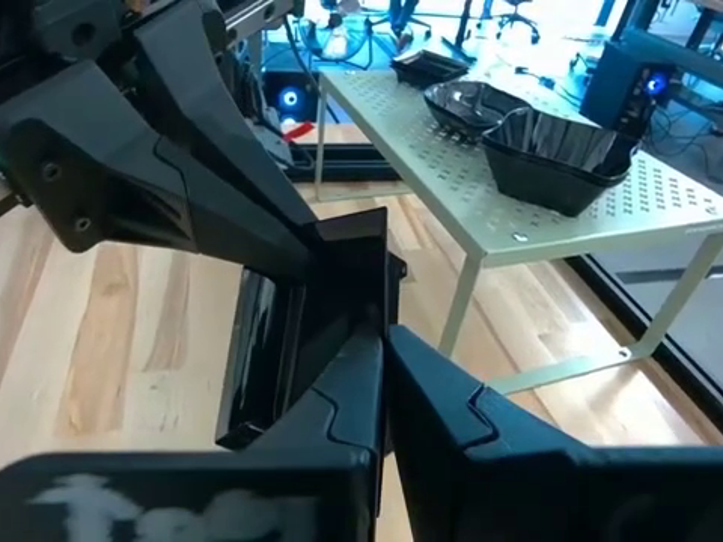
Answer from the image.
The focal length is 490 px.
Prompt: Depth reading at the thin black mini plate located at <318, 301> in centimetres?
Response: 12.8 centimeters

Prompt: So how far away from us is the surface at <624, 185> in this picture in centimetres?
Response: 37.2 centimeters

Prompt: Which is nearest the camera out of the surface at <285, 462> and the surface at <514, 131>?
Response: the surface at <285, 462>

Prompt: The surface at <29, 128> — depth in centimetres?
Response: 10.9 centimeters

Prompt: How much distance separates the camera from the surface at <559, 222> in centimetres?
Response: 31.6 centimeters

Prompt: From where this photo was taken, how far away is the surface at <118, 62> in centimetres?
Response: 13.8 centimeters

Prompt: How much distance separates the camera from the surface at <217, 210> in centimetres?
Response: 12.4 centimeters

